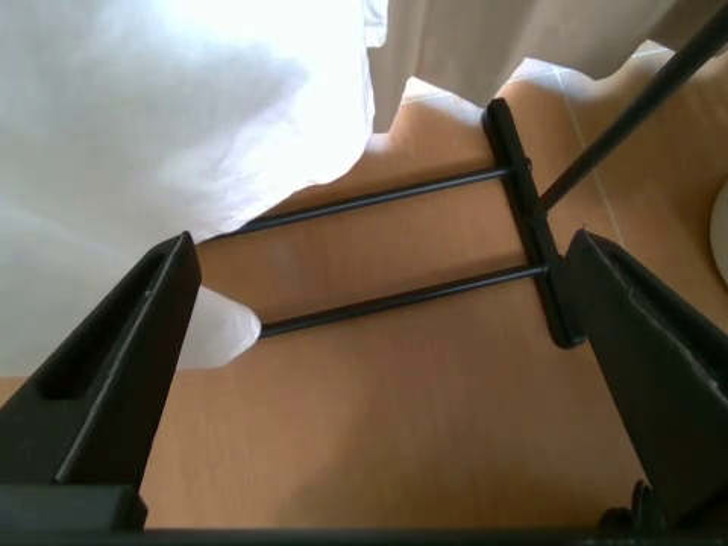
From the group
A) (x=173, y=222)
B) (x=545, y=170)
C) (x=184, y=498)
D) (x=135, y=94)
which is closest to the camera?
(x=135, y=94)

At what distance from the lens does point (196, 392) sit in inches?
28.06

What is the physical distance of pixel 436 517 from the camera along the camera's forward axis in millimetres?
676

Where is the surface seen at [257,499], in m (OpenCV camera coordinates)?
(-0.148, 0.312, 0.677)

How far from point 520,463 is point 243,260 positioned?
1.627 ft

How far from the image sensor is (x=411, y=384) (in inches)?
28.27

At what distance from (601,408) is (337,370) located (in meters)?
0.377

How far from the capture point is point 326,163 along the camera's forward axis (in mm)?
423

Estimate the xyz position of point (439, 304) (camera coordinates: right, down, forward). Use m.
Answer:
(0.109, 0.046, 0.747)

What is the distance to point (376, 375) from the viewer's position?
0.721m

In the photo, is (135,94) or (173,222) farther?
(173,222)

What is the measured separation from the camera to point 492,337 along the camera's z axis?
2.413 feet

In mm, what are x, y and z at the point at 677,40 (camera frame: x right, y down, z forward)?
(496, -370, 803)

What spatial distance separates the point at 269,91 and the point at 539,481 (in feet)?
2.053

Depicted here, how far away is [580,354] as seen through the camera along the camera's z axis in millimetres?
731

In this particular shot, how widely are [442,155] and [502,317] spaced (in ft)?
0.910

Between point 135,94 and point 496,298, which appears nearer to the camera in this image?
point 135,94

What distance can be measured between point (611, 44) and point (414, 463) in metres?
0.673

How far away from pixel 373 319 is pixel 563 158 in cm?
40.4

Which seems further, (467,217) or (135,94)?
(467,217)

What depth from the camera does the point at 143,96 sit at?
25.0 cm

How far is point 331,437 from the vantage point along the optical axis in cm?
69.9

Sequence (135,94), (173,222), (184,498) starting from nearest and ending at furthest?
(135,94)
(173,222)
(184,498)
